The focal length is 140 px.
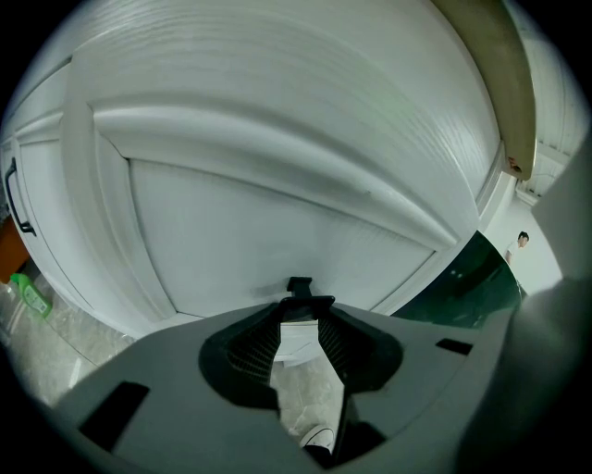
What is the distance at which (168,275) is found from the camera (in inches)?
3.23

